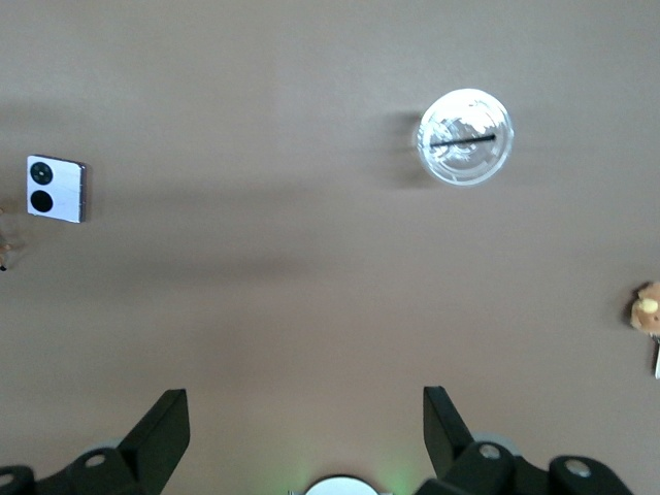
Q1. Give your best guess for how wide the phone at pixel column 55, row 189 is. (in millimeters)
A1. 82 millimeters

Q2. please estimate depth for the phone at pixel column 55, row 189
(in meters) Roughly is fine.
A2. 0.56 meters

